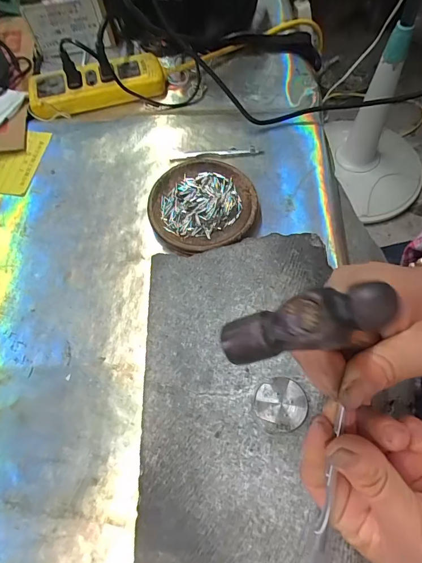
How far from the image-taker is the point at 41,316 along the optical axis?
36.7 cm

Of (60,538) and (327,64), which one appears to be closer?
(60,538)

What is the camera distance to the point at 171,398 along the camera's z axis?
10.64 inches

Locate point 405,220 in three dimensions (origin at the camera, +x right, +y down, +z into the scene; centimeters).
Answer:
(51.2, -16.1, 98.2)

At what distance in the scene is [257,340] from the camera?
144 mm

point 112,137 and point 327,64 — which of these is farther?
point 327,64

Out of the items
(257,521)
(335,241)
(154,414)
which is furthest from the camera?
(335,241)

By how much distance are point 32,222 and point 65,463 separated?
25.2cm

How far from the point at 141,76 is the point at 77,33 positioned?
0.465ft

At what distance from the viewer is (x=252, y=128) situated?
0.45 meters

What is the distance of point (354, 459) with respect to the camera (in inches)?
7.08

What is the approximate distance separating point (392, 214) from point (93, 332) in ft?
2.92

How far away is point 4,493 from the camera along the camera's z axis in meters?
0.30

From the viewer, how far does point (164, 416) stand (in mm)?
265

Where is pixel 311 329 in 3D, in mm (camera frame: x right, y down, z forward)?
(35, 17, 130)

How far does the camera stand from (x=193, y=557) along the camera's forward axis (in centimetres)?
22.8

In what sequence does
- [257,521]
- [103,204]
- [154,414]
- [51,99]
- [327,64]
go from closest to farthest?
[257,521] < [154,414] < [103,204] < [51,99] < [327,64]

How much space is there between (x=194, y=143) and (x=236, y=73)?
0.14 meters

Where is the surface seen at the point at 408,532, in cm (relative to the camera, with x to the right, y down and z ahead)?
(9.0, 11.4, 17.0)

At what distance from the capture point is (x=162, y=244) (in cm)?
38.0

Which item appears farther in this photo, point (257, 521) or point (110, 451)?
point (110, 451)

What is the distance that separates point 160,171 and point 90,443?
0.29 metres

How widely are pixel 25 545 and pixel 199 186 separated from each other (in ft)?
1.16
